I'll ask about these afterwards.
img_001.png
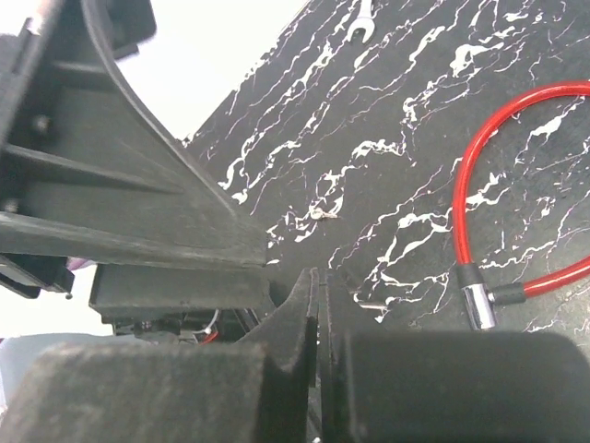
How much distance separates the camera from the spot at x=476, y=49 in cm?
I'd estimate 42.5 cm.
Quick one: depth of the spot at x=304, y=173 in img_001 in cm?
Around 50.9 cm.
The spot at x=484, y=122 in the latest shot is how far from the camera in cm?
Looks like 40.0 cm.
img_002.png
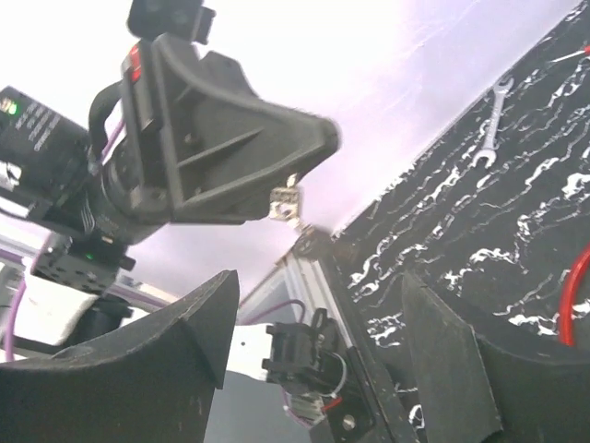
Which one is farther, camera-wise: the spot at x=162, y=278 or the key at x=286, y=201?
It's the spot at x=162, y=278.
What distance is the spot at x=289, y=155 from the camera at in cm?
17.6 cm.
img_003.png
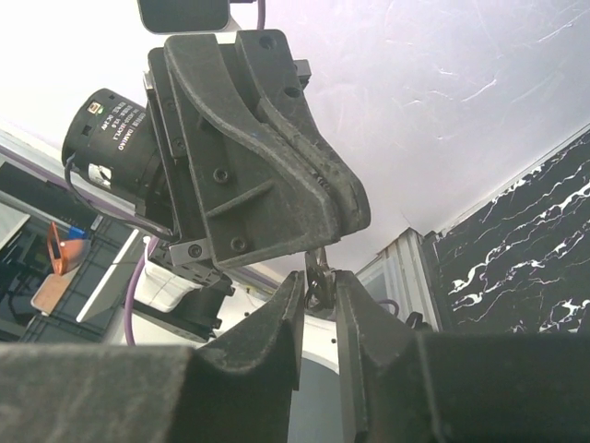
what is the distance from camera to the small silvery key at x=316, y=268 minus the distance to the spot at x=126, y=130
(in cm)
Just about -10.6 cm.
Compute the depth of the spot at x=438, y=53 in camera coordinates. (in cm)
The spot at x=438, y=53 sits about 58.1 cm away.
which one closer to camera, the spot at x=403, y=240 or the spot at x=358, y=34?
The spot at x=358, y=34 is closer.
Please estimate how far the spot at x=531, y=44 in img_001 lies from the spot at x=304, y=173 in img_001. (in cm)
Approximately 28.6 cm.
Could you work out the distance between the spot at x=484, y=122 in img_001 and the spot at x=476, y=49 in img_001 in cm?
Just about 9.0 cm.
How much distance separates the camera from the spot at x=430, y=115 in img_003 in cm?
Estimated at 64.5 cm.
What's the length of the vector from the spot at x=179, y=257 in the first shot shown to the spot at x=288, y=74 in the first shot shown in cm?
roughly 48.8 cm
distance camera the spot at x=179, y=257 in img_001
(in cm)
It's about 13.2 cm away.
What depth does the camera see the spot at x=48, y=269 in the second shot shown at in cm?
Roughly 32.9 cm from the viewpoint.
